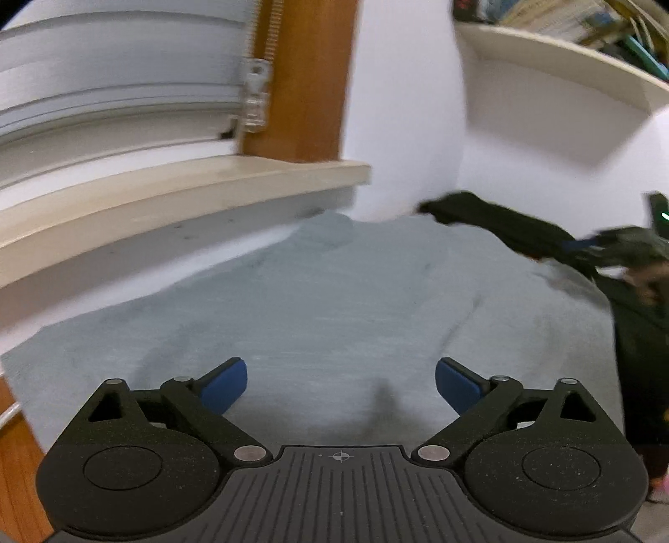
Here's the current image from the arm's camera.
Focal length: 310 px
Camera distance of point x=391, y=201? Answer in a sentence. -> The depth at point x=391, y=201 is 56.9 centimetres.
How far away does point x=183, y=199 sit from the point where this was shot? Answer in a sentence. -> From the lens, point x=183, y=199 is about 21.3 centimetres away.
Checking: how far is point x=545, y=103 from my camera right now? Answer in a sentence. -> Point x=545, y=103 lies at roughly 61.2 centimetres from the camera.
Is point x=215, y=126 or point x=402, y=85 the nearer one? Answer in a sentence. -> When point x=215, y=126 and point x=402, y=85 are compared by distance to the camera, the closer is point x=215, y=126.
